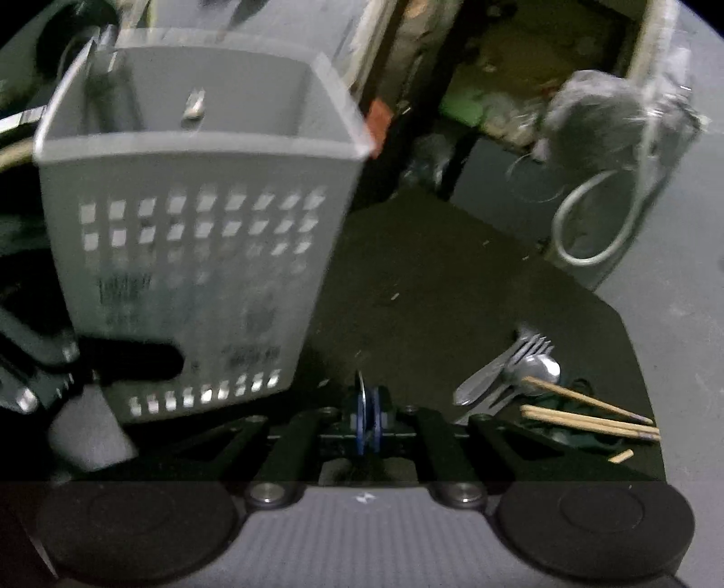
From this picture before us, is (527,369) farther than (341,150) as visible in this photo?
Yes

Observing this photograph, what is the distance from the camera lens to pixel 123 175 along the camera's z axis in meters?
0.068

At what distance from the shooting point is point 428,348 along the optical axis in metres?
0.269

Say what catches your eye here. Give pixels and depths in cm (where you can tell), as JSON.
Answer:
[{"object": "dark counter", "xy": [453, 280], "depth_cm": 37.3}, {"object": "caddy", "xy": [190, 235], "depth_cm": 9.3}, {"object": "fork", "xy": [506, 366], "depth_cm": 26.1}, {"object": "thin metal utensil", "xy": [363, 383]}, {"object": "mat", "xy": [429, 280], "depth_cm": 35.6}]

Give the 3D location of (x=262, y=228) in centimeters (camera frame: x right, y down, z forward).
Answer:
(-3.5, -2.9, 10.6)

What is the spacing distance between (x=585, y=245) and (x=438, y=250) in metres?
0.529

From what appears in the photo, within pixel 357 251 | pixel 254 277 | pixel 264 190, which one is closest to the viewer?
pixel 264 190

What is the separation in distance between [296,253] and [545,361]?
0.798 ft

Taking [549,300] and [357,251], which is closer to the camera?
[357,251]

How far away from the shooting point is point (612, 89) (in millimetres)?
396

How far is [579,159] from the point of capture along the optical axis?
0.546 metres

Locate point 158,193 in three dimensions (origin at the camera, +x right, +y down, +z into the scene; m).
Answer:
(-0.060, -0.035, 0.078)

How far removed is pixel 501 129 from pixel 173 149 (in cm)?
197.7

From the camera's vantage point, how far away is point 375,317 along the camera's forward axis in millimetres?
279

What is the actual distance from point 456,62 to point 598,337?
67.32 inches

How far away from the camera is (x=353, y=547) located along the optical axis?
4.3 centimetres

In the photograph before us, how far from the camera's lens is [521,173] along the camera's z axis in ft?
3.237

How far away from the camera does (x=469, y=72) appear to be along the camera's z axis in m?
1.456
